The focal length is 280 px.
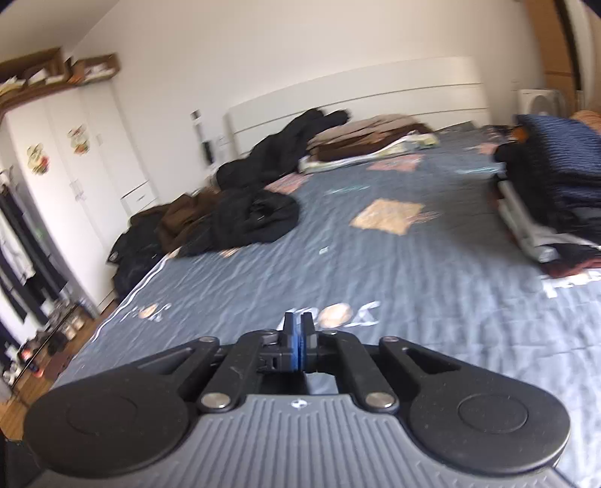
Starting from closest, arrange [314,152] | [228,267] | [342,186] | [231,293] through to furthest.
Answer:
1. [231,293]
2. [228,267]
3. [342,186]
4. [314,152]

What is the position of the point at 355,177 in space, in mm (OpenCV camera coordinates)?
(260, -337, 1200)

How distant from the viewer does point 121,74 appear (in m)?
1.813

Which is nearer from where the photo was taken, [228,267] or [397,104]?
[228,267]

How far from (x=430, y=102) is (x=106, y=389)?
1.884 meters

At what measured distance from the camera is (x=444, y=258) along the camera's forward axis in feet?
1.910

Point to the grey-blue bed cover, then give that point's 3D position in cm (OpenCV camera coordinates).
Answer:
[413, 282], at (24.7, 6.2, 55.7)

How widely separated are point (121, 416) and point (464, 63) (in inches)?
78.33

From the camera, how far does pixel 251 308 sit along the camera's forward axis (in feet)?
2.134

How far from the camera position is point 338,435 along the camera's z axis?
4.5 cm

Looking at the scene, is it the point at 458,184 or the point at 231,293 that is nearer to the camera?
the point at 231,293

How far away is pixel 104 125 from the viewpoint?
1.862 meters

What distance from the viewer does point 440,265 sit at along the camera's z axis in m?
0.567

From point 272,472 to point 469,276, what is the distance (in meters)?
0.590

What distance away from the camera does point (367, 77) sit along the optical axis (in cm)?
144.2

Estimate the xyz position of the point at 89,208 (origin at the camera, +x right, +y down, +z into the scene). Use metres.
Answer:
(-1.658, -0.354, 1.761)

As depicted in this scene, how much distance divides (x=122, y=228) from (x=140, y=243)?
100.9cm

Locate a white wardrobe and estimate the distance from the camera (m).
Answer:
(75, 169), 1.623 m

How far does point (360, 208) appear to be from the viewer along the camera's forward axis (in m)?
0.931
